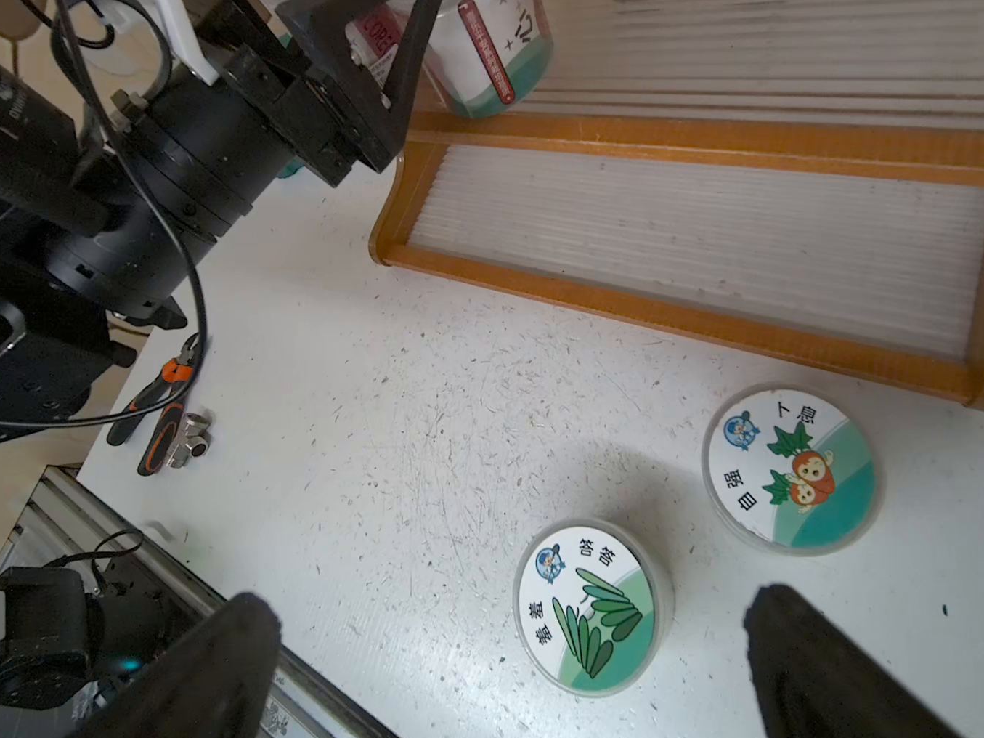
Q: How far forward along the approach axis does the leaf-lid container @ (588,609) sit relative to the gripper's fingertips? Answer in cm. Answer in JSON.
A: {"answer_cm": 11.5}
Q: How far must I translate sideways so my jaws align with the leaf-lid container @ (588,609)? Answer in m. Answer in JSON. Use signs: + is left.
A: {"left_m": -0.046}
